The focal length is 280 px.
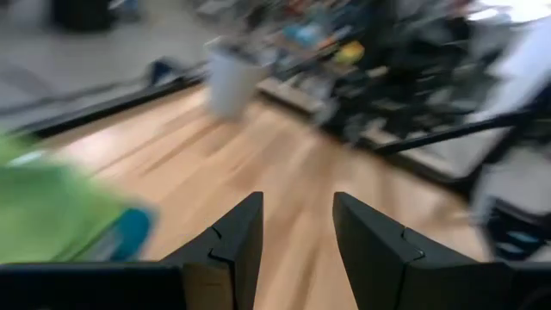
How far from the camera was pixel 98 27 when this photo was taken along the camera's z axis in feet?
9.45

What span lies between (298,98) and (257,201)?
71.8cm

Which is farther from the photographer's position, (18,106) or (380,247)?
(18,106)

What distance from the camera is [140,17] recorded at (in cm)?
365.8

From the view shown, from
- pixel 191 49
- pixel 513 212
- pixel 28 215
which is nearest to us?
pixel 28 215

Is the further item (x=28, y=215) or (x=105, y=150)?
(x=105, y=150)

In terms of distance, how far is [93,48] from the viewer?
2.58 meters

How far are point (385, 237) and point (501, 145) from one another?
0.74m

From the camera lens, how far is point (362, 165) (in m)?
0.63

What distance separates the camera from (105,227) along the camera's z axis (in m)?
0.20

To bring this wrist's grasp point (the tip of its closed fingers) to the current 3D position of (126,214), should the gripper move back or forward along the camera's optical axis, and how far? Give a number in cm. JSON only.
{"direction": "forward", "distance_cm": 10.9}

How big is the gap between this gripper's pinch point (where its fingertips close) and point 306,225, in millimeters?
321

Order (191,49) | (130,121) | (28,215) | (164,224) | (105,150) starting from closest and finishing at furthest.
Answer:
(28,215) < (164,224) < (105,150) < (130,121) < (191,49)

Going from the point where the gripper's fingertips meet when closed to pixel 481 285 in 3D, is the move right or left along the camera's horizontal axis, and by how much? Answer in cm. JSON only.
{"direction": "right", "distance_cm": 2.0}

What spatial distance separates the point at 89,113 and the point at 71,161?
106mm

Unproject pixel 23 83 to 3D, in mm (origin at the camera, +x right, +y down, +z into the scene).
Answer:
(-1706, -501, 1854)

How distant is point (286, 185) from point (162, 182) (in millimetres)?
197

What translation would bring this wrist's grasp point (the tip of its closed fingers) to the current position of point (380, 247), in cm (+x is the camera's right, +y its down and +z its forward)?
(1.6, 0.3, -4.1)

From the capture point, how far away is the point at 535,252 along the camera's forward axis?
2.280ft

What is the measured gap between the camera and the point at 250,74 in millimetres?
541

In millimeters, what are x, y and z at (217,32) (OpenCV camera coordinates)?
(-932, -1945, 4307)

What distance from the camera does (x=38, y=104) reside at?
1.74m

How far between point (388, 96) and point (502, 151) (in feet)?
1.09

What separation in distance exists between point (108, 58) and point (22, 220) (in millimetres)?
2885

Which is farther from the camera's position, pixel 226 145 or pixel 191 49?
pixel 191 49

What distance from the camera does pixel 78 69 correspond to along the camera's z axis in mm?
2224

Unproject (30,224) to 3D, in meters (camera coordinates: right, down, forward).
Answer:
(-0.171, 0.046, 0.191)
